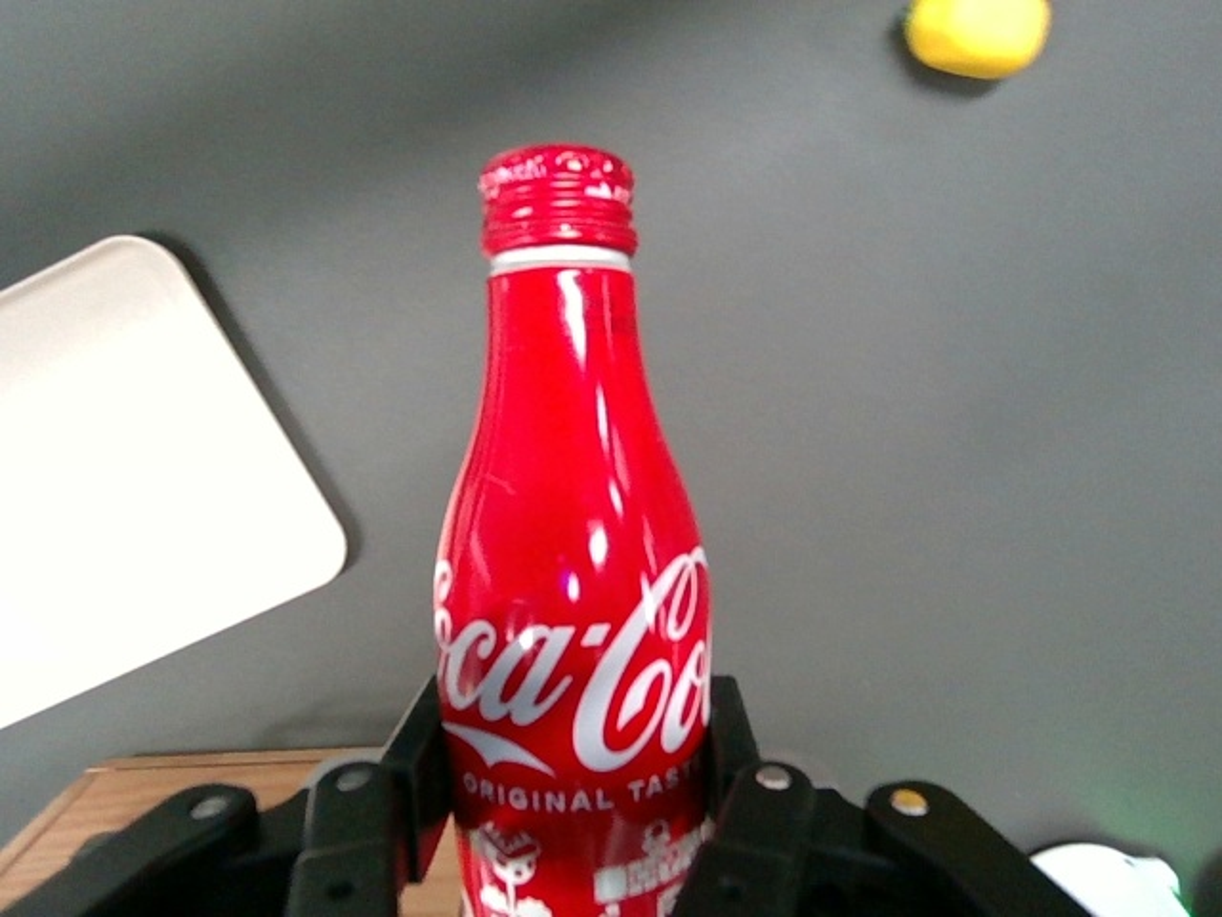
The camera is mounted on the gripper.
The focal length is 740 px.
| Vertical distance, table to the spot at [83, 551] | 0 mm. |
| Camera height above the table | 503 mm. |
